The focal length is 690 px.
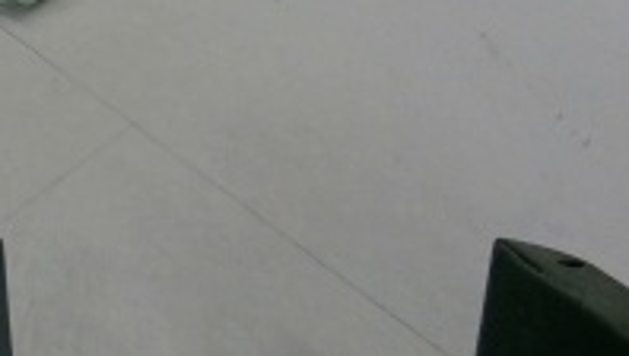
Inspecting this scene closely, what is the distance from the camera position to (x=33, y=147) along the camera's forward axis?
15.6cm

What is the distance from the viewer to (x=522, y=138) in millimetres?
180

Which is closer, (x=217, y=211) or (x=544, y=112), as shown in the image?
(x=217, y=211)

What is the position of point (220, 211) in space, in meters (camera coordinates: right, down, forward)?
(-0.021, 0.007, 0.153)

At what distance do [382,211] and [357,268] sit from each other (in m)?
0.017

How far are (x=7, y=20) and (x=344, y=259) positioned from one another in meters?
0.113

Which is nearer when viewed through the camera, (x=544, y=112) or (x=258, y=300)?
(x=258, y=300)

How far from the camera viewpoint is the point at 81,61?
176 mm

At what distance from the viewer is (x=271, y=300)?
14.1 cm

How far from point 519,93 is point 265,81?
0.211 ft

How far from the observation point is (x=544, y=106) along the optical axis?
18.8 centimetres

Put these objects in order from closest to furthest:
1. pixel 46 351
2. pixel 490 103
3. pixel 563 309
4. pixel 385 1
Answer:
pixel 563 309, pixel 46 351, pixel 490 103, pixel 385 1

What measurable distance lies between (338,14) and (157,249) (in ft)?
0.299

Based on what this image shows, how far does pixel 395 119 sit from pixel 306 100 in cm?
2.2

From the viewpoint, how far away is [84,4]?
18.9cm

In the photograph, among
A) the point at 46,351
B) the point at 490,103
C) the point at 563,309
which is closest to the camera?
the point at 563,309

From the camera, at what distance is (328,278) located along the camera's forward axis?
14.6 centimetres

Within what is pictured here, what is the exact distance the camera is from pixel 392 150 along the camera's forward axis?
17.1 cm

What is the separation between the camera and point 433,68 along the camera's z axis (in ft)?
0.627

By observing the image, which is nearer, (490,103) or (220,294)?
(220,294)

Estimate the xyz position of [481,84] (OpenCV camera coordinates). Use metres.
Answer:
(0.041, -0.023, 0.190)

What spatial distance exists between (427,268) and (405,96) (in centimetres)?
5.0

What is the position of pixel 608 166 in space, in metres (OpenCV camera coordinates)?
(0.068, -0.002, 0.178)
